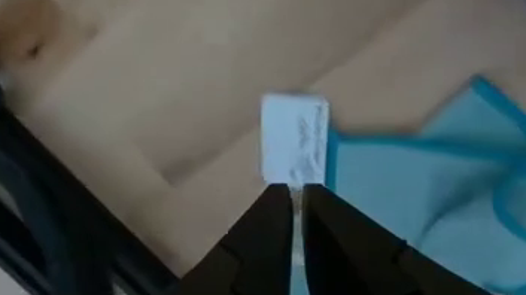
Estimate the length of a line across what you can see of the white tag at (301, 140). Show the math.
Actual size ≈ 3.5 cm
Edge pixels: (261, 140), (327, 140)
Apparent size = 327 − 261 = 66 px
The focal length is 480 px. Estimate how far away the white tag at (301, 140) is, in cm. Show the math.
Depth = focal length × actual size ÷ apparent size = 480 × 3.5 ÷ 66 = 25.5 cm
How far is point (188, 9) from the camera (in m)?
0.243
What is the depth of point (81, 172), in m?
0.290
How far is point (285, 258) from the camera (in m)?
0.069
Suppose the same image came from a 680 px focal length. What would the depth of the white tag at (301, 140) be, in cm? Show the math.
Depth = focal length × actual size ÷ apparent size = 680 × 3.5 ÷ 66 = 36.1 cm
